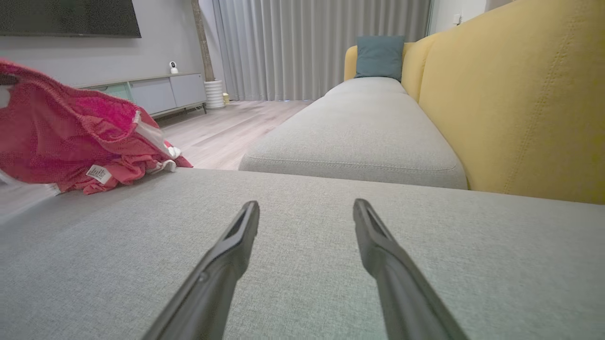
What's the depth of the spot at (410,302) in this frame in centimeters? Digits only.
6.1
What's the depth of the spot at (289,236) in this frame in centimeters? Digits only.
23.9
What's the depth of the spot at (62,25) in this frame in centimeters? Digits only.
167.7
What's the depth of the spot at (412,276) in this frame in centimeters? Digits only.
6.7
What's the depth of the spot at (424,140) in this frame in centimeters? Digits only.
59.0
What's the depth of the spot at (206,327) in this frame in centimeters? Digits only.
5.9
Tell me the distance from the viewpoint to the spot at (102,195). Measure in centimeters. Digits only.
36.6
